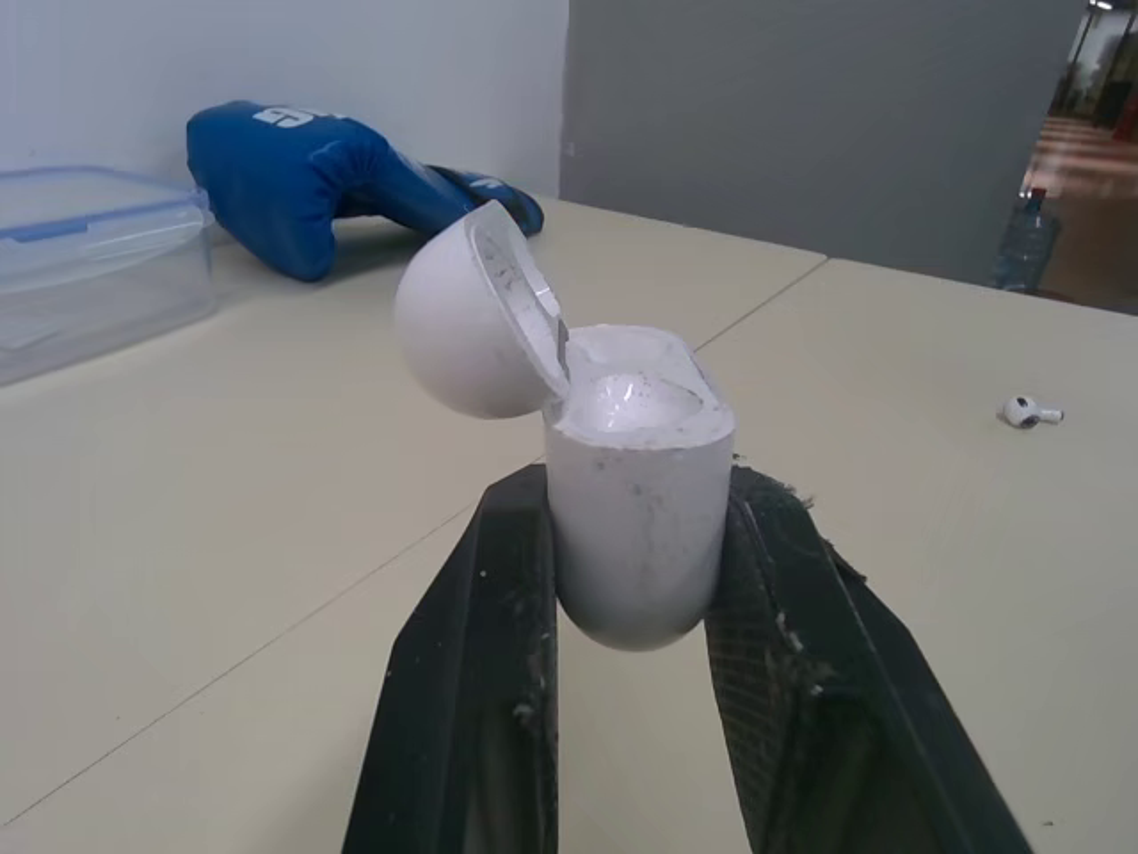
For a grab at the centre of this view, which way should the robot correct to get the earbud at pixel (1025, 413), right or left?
Right.
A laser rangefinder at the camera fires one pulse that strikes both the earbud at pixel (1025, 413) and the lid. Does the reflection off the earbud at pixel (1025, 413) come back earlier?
No.
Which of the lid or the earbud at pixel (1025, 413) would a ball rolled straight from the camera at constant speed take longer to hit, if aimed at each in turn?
The earbud.
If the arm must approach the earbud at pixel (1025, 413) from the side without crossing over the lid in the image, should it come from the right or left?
Right.
